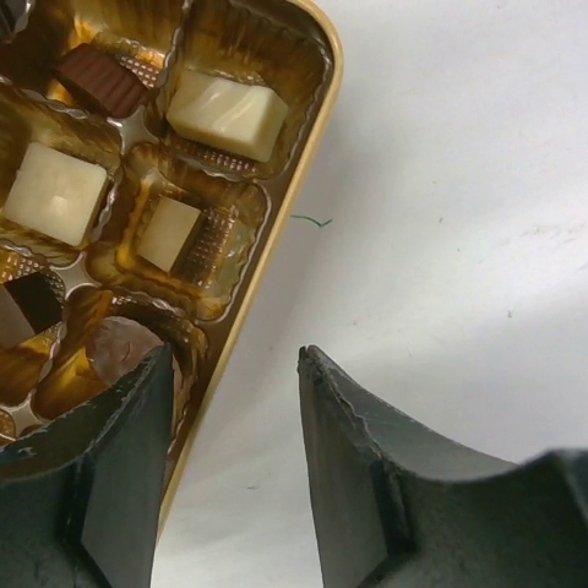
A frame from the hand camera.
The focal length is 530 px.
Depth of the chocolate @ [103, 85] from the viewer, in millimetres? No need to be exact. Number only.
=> 162
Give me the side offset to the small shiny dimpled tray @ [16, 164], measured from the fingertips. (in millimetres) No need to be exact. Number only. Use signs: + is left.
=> +70
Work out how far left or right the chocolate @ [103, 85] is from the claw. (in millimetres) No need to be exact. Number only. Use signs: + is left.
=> +40
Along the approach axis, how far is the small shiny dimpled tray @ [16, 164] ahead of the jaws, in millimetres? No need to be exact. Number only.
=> 58
